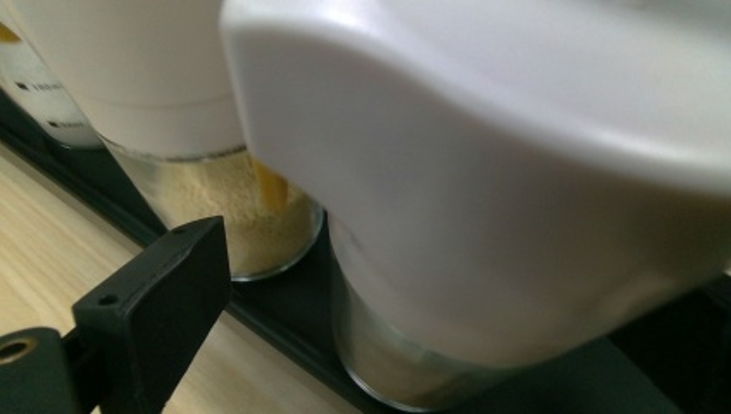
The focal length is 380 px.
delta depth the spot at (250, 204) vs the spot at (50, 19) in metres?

~0.034 m

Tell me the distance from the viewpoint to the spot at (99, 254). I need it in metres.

~0.167 m

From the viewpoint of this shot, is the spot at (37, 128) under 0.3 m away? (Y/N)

Y

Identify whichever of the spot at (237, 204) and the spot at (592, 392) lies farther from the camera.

the spot at (592, 392)

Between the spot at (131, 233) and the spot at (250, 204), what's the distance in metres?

~0.095 m

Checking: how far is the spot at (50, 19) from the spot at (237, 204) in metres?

~0.056 m

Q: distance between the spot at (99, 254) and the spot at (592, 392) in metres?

~0.207 m

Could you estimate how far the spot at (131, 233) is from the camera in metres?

~0.170 m

